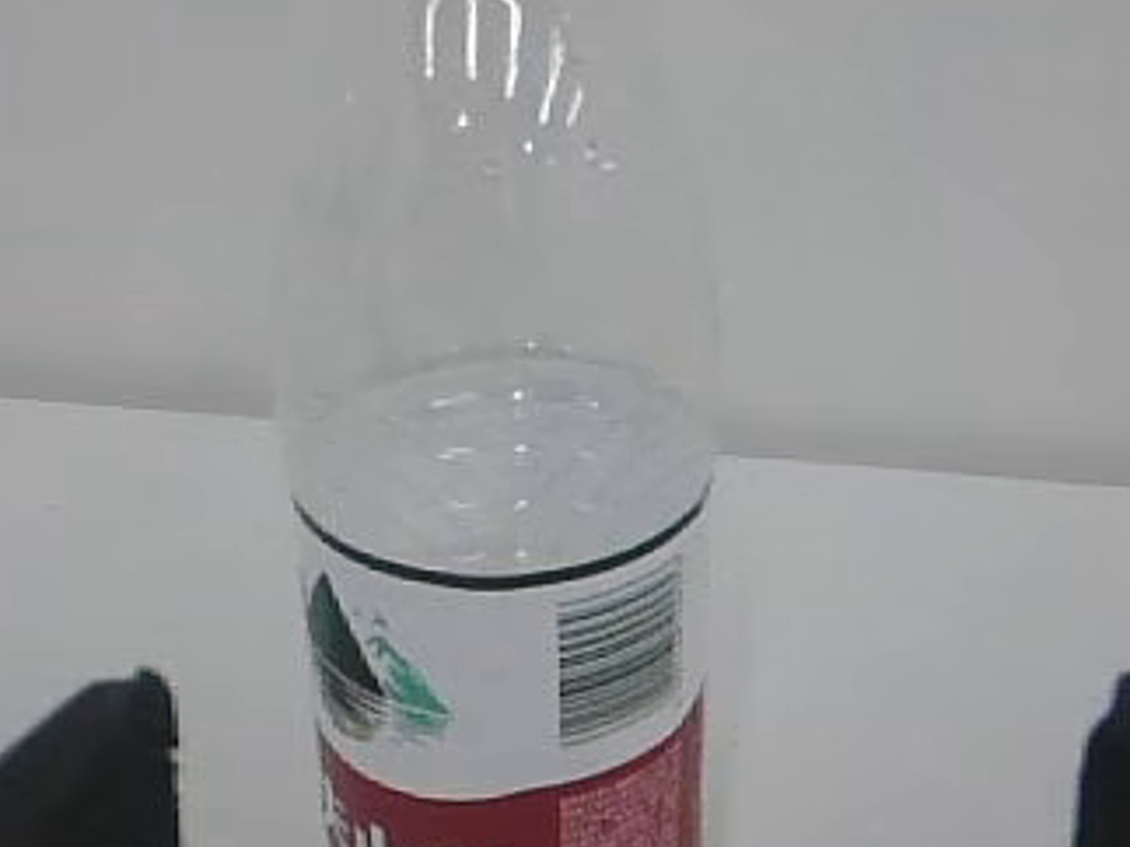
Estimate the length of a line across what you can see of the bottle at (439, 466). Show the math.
Real size ≈ 5.9 cm
Opposite edges: (290, 464), (713, 472)
Size in pixels = √((713 − 290)² + (472 − 464)²) = 423 px
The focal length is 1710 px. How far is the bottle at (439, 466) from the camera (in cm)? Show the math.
Depth = focal length × real size / size in pixels = 1710 × 5.9 / 423 = 23.9 cm
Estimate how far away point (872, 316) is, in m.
0.494
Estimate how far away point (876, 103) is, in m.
0.464
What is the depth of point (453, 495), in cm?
22.4
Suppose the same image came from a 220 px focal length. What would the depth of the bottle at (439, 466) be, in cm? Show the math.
Depth = focal length × real size / size in pixels = 220 × 5.9 / 423 = 3.1 cm
